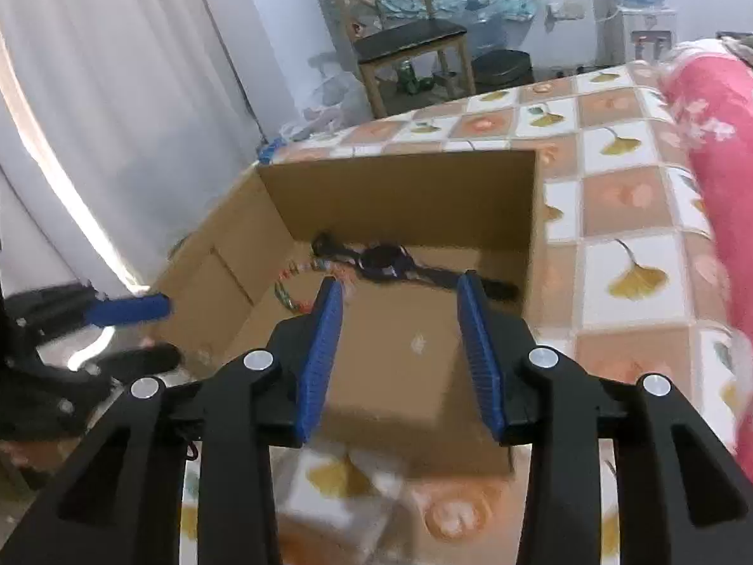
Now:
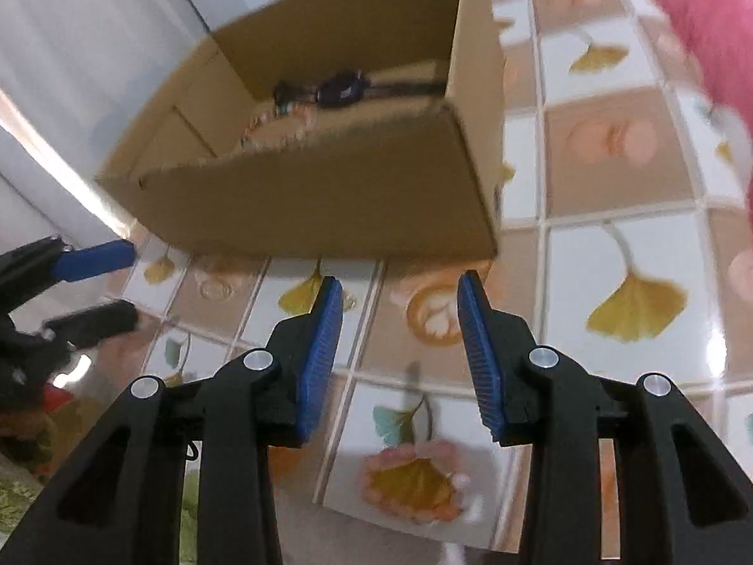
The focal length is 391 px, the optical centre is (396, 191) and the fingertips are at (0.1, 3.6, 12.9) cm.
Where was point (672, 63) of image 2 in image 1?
[704, 292]
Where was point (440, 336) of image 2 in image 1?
[453, 535]
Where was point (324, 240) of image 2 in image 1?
[353, 424]
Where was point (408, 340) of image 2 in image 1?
[424, 536]
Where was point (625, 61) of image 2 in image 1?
[662, 291]
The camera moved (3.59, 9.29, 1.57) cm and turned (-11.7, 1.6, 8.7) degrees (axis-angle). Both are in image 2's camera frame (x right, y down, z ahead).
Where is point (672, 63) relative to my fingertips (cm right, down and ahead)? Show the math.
Match in image 1: (704, 292)
Lens distortion: too large to triangulate
Depth by eye ~ 23.1 cm
Right of the camera ~ 21.0 cm
Down from the camera ~ -9.7 cm
From the fingertips = (right, down, depth) - fingertips = (21.0, -9.7, 23.1) - (0.1, 3.6, 12.9) = (20.9, -13.3, 10.2) cm
Is that point where the fingertips would close? no
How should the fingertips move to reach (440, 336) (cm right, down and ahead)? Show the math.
Match in image 1: (453, 535)
Lens distortion: too large to triangulate
Depth by eye ~ 20.0 cm
Right of the camera ~ 2.4 cm
Down from the camera ~ 7.9 cm
From the fingertips = (right, down, depth) - fingertips = (2.4, 7.9, 20.0) - (0.1, 3.6, 12.9) = (2.3, 4.3, 7.1) cm
Is that point where the fingertips would close? no
